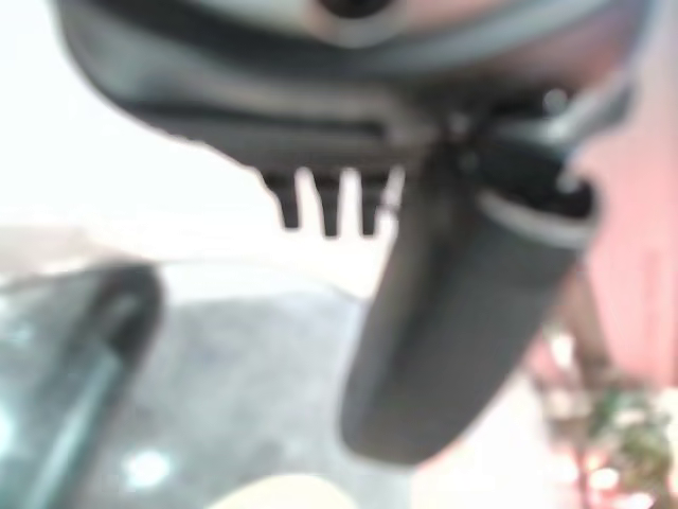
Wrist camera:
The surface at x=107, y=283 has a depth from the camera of 12.4 cm.
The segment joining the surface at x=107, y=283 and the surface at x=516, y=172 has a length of 14.3 cm.
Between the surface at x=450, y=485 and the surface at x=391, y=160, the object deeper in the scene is the surface at x=450, y=485.
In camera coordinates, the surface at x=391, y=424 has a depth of 7.4 cm.
